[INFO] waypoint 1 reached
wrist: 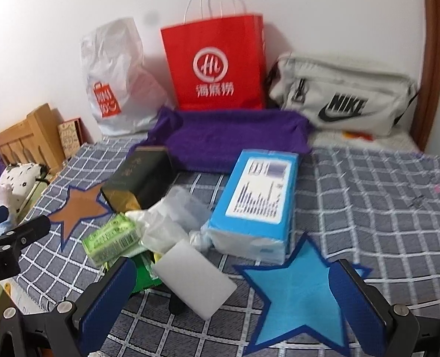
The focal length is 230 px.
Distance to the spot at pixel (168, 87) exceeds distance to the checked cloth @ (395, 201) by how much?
386 mm

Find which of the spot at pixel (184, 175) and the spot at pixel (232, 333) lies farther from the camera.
the spot at pixel (184, 175)

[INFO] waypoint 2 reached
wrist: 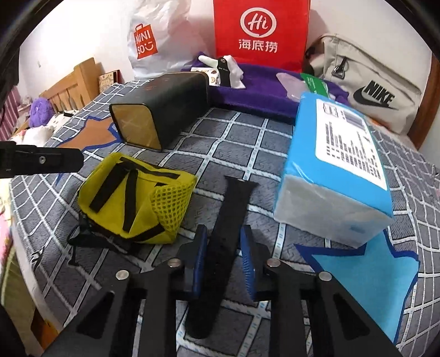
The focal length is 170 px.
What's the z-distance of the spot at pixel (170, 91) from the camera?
165 mm

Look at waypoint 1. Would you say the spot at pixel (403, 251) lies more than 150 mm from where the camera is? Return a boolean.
true

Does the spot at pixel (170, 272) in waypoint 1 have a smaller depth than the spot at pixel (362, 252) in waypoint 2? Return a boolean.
false

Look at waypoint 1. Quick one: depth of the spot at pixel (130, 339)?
201 mm

